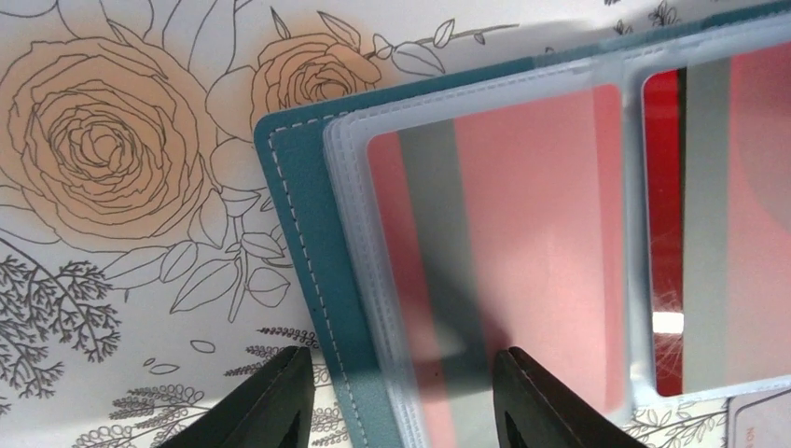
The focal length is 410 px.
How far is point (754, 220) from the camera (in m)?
0.095
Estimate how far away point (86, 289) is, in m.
0.084
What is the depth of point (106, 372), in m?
0.089
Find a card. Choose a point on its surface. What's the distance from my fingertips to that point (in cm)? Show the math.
Where the fingertips would meet: at (405, 369), depth ≈ 9.5 cm
Card: at (498, 184), depth ≈ 8.2 cm
Forward = object depth - fingertip depth = 8.2 - 9.5 = -1.3 cm
Right of the fingertips ≈ 1.9 cm
Down from the fingertips ≈ -4.2 cm
Straight-line distance = √(forward² + right² + down²) = √((-1.3)² + 1.9² + (-4.2)²) = 4.8 cm
